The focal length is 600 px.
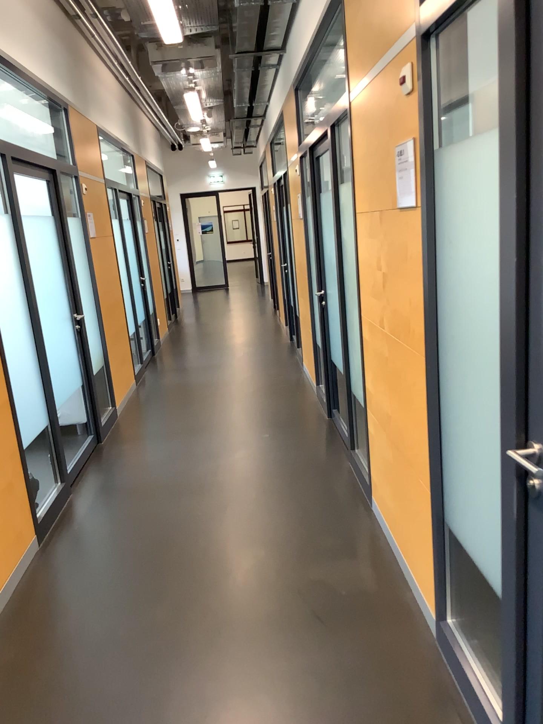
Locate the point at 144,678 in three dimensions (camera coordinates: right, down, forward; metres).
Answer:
(-0.46, 1.17, 2.17)

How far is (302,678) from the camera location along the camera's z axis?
210 cm

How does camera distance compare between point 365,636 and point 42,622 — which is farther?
point 42,622

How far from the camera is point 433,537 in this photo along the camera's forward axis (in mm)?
2279

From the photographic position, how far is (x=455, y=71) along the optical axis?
2.30 metres

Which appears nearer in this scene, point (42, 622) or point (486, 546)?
point (486, 546)

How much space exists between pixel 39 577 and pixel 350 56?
269 cm

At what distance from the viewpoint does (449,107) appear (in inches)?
89.9

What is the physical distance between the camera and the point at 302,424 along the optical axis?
4715mm

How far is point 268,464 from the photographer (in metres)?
3.99

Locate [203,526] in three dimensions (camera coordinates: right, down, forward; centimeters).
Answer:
(-36, 93, 324)

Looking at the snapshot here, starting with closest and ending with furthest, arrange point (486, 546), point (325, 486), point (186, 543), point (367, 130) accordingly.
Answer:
point (486, 546)
point (367, 130)
point (186, 543)
point (325, 486)

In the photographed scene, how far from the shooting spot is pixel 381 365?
8.76 feet

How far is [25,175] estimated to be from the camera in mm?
3449

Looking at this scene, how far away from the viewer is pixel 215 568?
283cm

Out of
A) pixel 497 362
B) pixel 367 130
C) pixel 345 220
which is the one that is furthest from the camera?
pixel 345 220

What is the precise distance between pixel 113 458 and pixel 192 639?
84.1 inches

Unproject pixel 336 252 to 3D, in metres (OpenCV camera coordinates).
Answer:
(0.46, -0.71, 4.16)

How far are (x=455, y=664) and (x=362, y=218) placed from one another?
182 cm

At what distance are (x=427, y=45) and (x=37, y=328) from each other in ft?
8.68

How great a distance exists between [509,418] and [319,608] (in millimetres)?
1449

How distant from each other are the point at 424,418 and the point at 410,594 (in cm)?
83

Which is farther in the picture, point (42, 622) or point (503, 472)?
point (42, 622)
